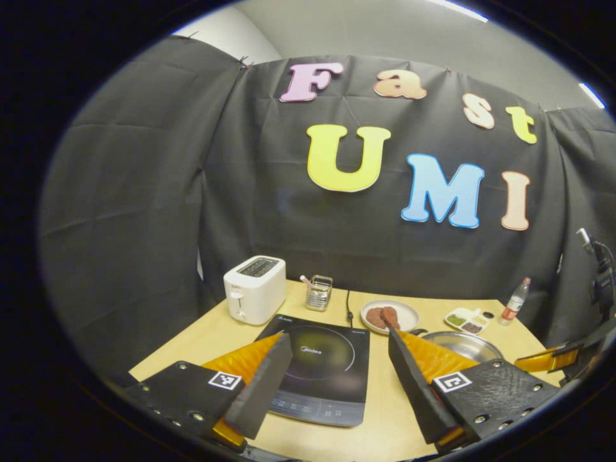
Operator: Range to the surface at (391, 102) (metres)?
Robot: 0.701 m
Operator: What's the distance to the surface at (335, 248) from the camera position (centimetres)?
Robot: 87.4 cm
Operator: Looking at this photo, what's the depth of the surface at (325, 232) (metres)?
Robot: 0.873 m
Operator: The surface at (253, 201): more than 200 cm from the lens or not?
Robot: No
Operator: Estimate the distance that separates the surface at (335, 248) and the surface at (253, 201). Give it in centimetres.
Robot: 45.1 cm
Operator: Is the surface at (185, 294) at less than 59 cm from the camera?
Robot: No
